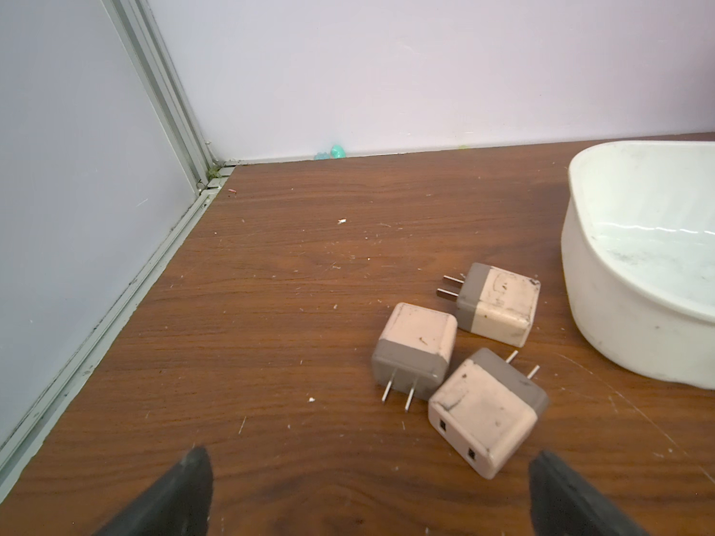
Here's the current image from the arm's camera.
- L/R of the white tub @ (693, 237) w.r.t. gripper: right
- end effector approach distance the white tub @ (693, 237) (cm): 17
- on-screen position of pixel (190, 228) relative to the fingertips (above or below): above
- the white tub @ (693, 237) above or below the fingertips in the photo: above
